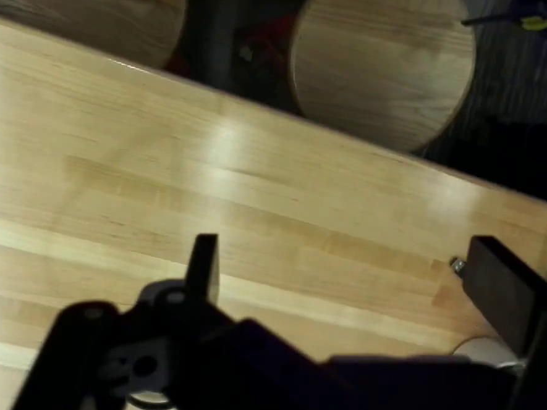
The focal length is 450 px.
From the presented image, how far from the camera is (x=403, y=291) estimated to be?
52.9 centimetres

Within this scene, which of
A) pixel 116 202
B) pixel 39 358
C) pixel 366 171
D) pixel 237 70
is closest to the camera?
pixel 39 358

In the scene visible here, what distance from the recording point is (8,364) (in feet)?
1.550

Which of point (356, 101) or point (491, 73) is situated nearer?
point (356, 101)

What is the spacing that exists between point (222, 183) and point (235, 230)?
5.2 cm

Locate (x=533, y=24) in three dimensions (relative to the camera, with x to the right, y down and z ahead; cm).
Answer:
(33.7, -23.4, 59.7)

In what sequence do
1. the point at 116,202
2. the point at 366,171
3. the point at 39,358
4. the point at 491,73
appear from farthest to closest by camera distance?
the point at 491,73
the point at 366,171
the point at 116,202
the point at 39,358

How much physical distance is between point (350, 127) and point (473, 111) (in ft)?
3.487

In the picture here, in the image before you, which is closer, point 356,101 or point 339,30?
point 339,30

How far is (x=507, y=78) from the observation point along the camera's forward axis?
5.539 ft

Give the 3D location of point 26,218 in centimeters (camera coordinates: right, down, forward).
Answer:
(-23.9, 1.3, 43.2)

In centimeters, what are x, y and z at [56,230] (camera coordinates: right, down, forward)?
(-21.3, 2.5, 44.0)

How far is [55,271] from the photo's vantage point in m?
0.451

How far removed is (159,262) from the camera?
46.3cm

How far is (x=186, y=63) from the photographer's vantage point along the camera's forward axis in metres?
1.470

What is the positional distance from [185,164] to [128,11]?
0.407 m

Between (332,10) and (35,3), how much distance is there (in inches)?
18.54

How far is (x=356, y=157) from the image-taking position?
47.1 centimetres

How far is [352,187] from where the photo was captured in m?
0.480

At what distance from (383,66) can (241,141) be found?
0.466m

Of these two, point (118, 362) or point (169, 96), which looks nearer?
point (118, 362)

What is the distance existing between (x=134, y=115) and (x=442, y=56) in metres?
0.609

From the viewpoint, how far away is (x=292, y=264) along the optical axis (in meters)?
0.492
